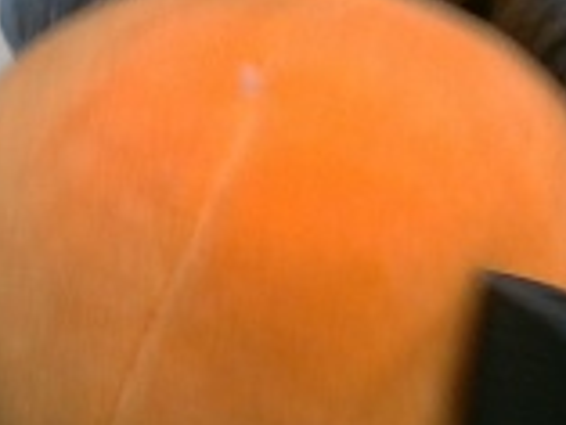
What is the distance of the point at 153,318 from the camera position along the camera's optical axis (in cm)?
8.1

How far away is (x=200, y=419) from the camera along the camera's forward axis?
0.081m

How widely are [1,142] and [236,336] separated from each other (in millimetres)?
37

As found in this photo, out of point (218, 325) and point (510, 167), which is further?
point (510, 167)

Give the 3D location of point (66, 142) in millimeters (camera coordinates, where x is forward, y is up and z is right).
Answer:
(88, 8, -25)

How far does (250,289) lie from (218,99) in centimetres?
2.3

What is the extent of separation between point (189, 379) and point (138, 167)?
0.024 metres

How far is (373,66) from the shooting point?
0.100m

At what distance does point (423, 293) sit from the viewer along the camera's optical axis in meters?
0.092

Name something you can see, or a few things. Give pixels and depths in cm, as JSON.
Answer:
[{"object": "ball", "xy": [250, 322], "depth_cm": 8.3}]

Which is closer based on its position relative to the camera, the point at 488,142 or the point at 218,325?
the point at 218,325

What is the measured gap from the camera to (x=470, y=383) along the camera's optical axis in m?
0.094

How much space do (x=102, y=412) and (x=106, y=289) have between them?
0.043 ft

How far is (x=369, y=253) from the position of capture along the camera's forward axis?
9.0cm

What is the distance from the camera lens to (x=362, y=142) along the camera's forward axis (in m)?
0.094

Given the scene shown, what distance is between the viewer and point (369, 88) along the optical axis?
98 mm

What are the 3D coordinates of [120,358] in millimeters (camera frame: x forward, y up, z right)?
(80, -15, -17)
